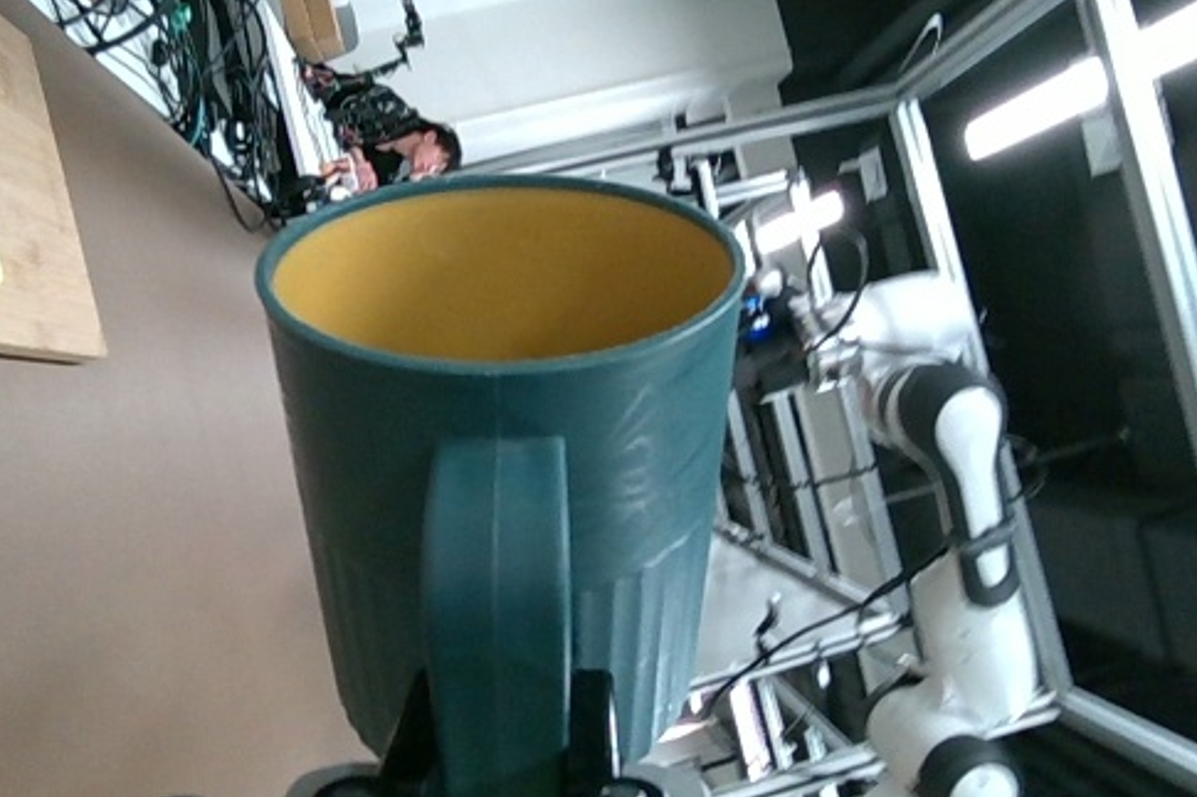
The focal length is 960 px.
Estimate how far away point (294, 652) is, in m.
1.075
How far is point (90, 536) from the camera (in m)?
0.623
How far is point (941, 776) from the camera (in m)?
0.983
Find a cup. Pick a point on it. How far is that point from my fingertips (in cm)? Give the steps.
Where the fingertips would meet: pixel (510, 722), depth ≈ 16.4 cm
Cup: pixel (566, 566), depth ≈ 11.1 cm
Ahead = object depth - fingertip depth = 11.1 - 16.4 = -5.3 cm
Right of the fingertips ≈ 1.0 cm
Down from the fingertips ≈ -3.8 cm
Total distance = √(ahead² + right² + down²) = √((-5.3)² + 1.0² + (-3.8)²) = 6.6 cm
